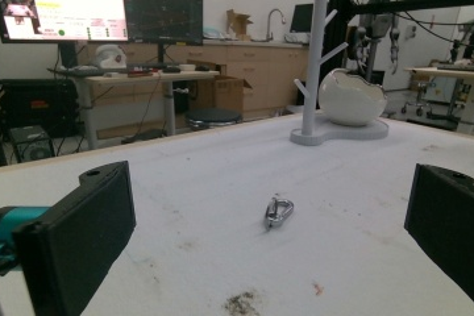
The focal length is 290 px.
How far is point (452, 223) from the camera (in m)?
0.07
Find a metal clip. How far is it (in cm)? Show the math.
Pixel: (277, 215)
Endpoints: (268, 206), (285, 219)
Apparent size = √((285 − 268)² + (219 − 206)²) = 21 px
Actual size ≈ 2.2 cm
Depth = focal length × actual size / apparent size = 290 × 2.2 / 21 = 30.4 cm
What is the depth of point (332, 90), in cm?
55.6
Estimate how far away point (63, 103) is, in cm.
230.8
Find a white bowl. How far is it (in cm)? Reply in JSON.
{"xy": [352, 99], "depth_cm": 53.8}
